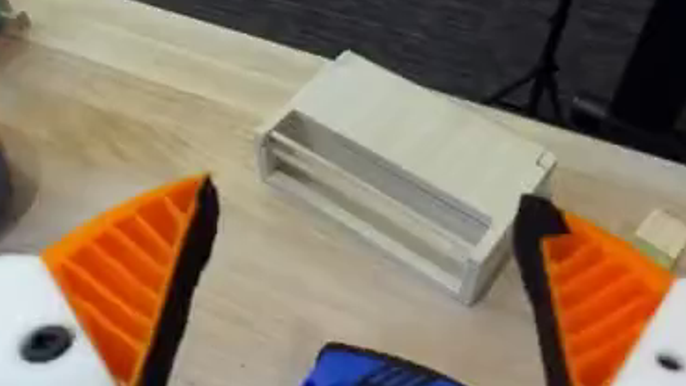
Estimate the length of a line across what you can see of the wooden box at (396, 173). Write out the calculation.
Actual size ≈ 12.0 cm
Edge pixels: (360, 234), (445, 94)
Size in the image = √((445 - 360)² + (234 - 94)²) = 164 px
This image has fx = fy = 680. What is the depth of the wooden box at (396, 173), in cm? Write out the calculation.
Distance = focal length × actual size / size in the image = 680 × 12.0 / 164 = 49.8 cm
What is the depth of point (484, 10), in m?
2.066
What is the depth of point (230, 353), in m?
0.428
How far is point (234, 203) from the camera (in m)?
0.503
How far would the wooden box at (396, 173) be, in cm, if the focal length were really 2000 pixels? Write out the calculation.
Distance = focal length × actual size / size in the image = 2000 × 12.0 / 164 = 146.3 cm
